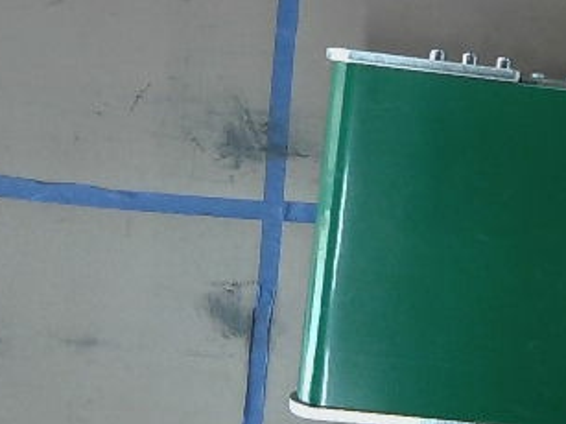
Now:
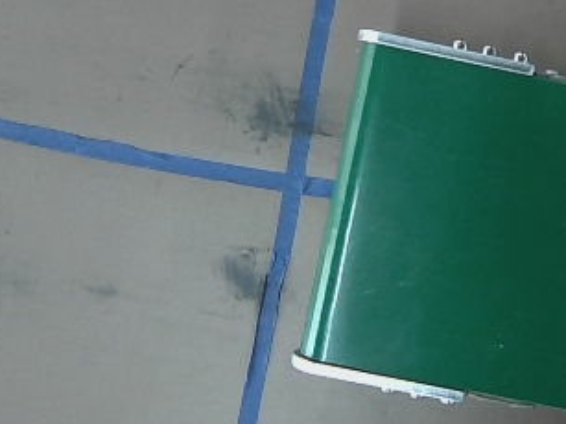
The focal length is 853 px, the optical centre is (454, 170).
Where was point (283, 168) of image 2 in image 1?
[259, 195]
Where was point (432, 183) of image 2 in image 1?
[420, 206]
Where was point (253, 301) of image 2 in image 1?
[242, 338]
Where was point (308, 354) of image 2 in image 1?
[306, 399]
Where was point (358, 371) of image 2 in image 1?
[361, 412]
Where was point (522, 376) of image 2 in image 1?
[534, 400]
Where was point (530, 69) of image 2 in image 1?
[514, 75]
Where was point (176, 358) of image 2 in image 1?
[166, 404]
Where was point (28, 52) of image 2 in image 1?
out of view
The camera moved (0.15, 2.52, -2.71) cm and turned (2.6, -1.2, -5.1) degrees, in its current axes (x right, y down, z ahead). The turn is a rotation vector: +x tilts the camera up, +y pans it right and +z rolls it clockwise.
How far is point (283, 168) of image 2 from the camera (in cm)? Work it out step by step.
In image 1: (259, 195)
Lens distortion: small
Without the rotation = (259, 195) rotated by (-2.6, 1.2, 5.1) degrees = (274, 217)
Disparity in y = 217 − 168 = 49 px
Pixels from centre = 217 − 170 = 47 px
Depth = (focal length × move down − pixels from centre × move ahead) / disparity = (853 × 2.52 − 47 × (-2.71)) / 49 = (2149.56 − (-127.37)) / 49 = 2276.93 / 49 = 46.5 cm
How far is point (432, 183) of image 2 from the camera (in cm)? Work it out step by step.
In image 1: (420, 206)
Lens distortion: small
Without the rotation = (420, 206) rotated by (-2.6, 1.2, 5.1) degrees = (433, 242)
Disparity in y = 242 − 183 = 59 px
Pixels from centre = 242 − 170 = 72 px
Depth = (focal length × move down − pixels from centre × move ahead) / disparity = (853 × 2.52 − 72 × (-2.71)) / 59 = (2149.56 − (-195.12)) / 59 = 2344.68 / 59 = 39.7 cm
